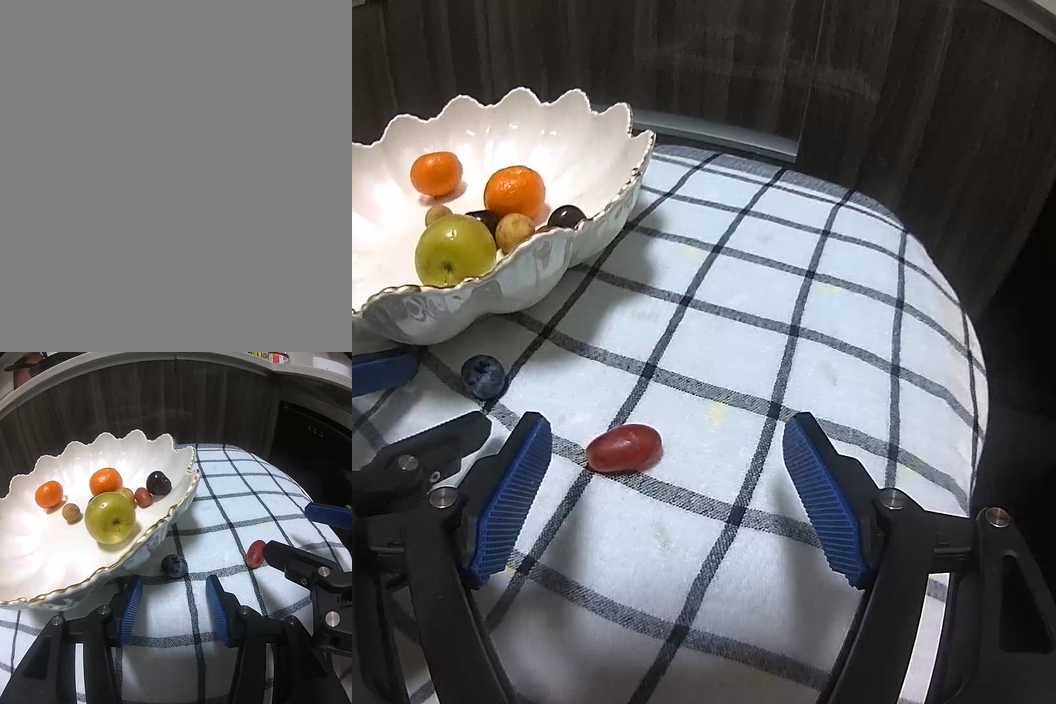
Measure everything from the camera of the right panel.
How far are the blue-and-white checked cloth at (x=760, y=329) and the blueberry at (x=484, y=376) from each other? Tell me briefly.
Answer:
Approximately 14.1cm.
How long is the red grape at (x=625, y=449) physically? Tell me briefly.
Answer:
Maybe 3.1cm.
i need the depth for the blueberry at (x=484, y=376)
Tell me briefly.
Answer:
Close to 16.9cm.
